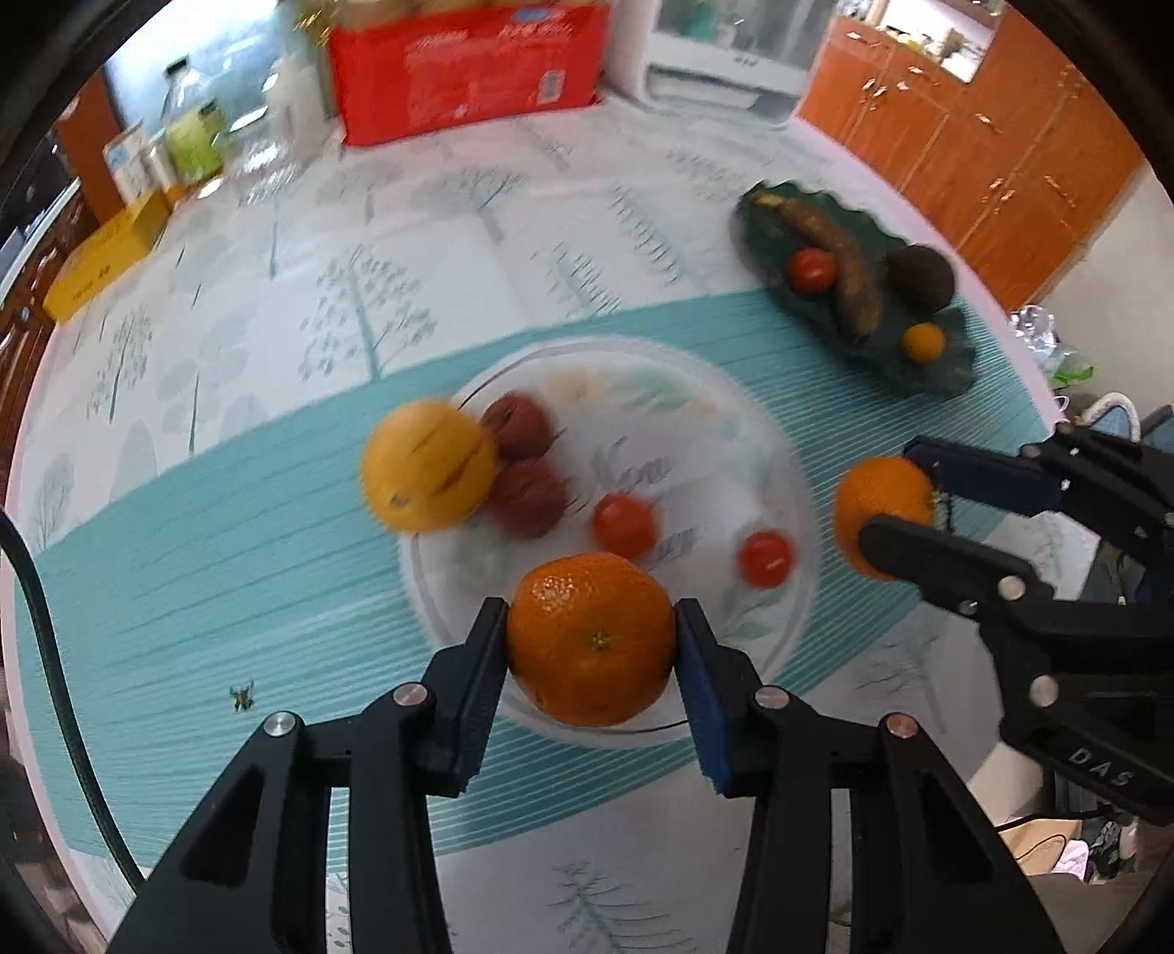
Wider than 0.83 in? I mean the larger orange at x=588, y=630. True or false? True
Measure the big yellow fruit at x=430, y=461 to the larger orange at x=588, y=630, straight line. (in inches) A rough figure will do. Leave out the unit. 3
